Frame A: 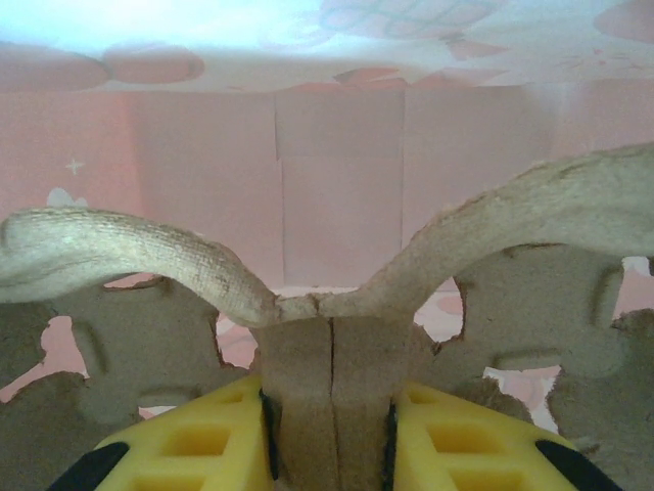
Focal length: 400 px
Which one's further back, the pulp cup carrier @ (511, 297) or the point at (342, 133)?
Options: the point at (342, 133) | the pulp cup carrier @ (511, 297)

the point at (342, 133)

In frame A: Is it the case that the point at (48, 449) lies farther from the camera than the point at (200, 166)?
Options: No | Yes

No

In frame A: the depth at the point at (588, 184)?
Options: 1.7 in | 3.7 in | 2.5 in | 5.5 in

2.5 in

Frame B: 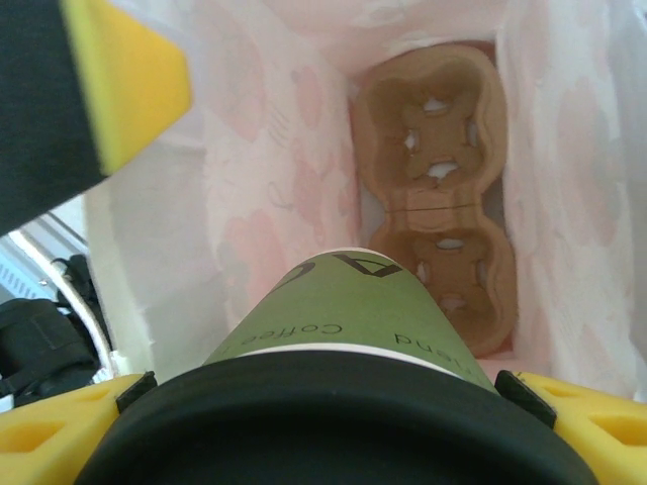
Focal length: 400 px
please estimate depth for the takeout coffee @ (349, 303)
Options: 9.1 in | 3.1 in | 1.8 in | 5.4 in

3.1 in

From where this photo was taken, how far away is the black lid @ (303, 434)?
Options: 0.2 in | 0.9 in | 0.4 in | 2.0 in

2.0 in

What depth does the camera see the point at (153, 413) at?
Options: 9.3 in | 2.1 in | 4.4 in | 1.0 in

2.1 in

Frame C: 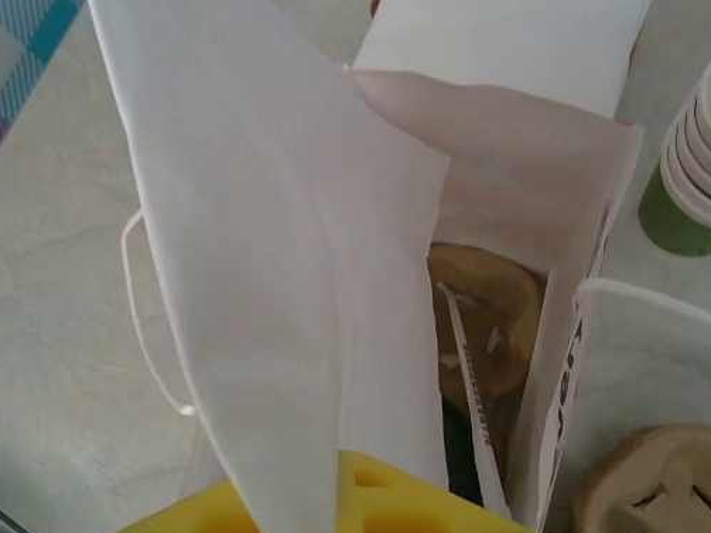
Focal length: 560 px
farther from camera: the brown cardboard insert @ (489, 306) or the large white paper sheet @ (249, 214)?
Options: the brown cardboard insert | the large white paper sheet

the brown cardboard insert

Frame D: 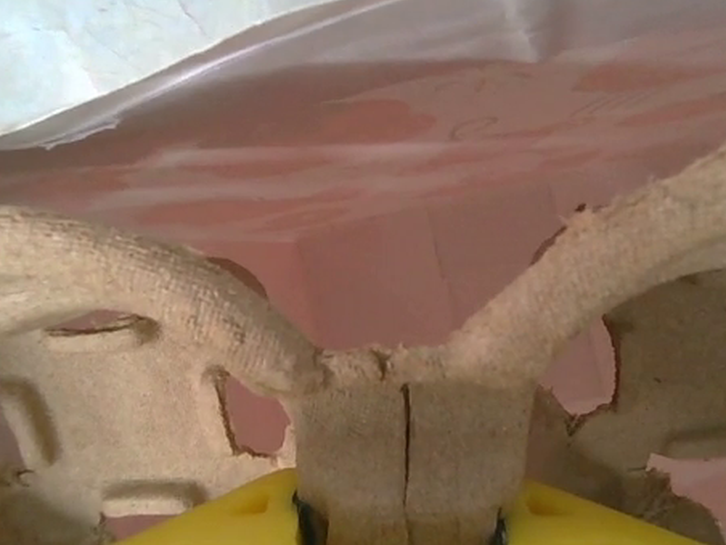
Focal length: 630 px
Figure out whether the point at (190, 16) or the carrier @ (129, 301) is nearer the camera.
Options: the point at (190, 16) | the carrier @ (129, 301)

the carrier @ (129, 301)

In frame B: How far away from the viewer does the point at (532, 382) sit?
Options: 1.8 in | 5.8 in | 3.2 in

3.2 in

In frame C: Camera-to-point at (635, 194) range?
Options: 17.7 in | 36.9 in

17.7 in

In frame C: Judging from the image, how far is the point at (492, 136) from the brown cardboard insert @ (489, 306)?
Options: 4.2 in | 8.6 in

8.6 in

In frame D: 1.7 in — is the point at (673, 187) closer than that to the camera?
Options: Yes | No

No

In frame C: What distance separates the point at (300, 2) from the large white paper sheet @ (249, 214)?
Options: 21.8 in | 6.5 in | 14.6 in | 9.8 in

21.8 in

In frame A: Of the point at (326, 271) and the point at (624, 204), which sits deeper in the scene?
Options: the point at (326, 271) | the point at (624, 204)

the point at (326, 271)

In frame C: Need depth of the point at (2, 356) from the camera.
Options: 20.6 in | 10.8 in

20.6 in

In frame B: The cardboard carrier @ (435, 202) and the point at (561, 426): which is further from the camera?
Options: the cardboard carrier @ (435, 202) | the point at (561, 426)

the cardboard carrier @ (435, 202)

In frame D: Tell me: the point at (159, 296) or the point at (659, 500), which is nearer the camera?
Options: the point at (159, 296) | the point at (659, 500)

the point at (159, 296)

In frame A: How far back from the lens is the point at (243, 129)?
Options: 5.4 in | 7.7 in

7.7 in

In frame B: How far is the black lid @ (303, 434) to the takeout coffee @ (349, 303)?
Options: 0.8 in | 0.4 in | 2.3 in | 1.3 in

1.3 in

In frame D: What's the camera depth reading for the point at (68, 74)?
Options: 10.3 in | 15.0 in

15.0 in

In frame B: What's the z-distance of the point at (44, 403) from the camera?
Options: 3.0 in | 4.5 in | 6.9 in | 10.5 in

3.0 in

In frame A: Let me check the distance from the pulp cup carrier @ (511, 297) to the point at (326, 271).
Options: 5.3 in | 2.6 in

5.3 in

